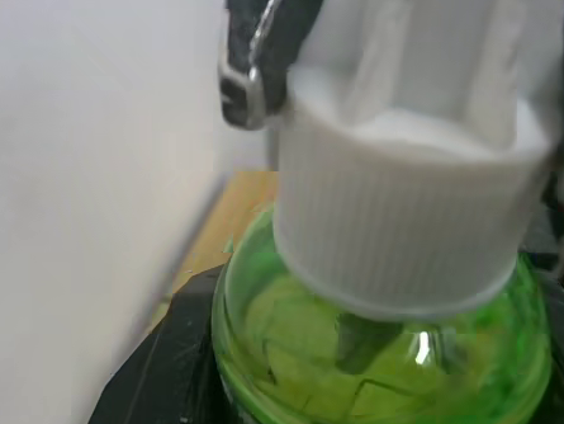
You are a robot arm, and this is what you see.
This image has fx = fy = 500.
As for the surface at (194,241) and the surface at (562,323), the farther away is the surface at (194,241).
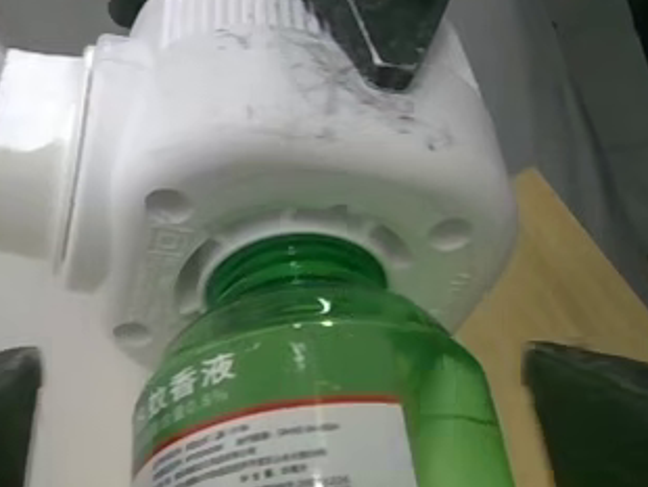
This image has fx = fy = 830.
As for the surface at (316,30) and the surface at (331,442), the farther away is the surface at (316,30).
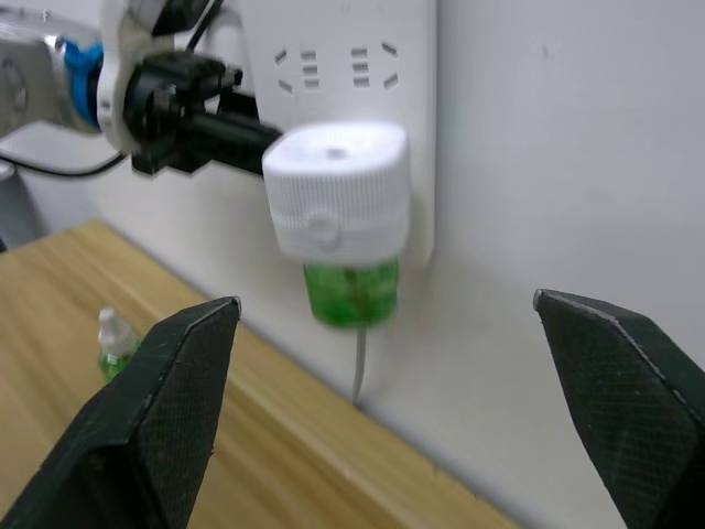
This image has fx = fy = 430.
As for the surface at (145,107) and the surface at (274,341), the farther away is the surface at (274,341).
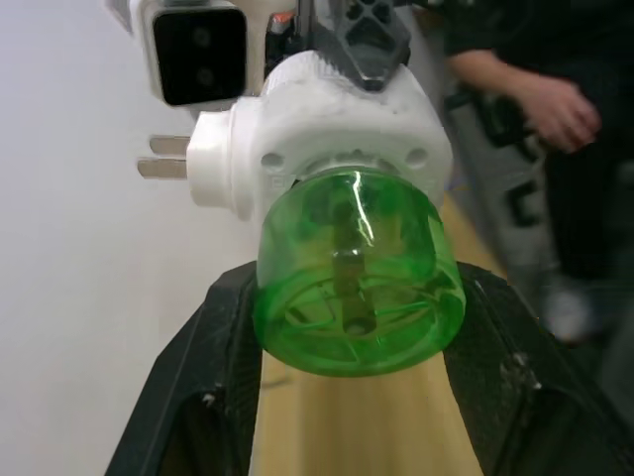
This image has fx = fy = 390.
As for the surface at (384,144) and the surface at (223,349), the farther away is the surface at (384,144).
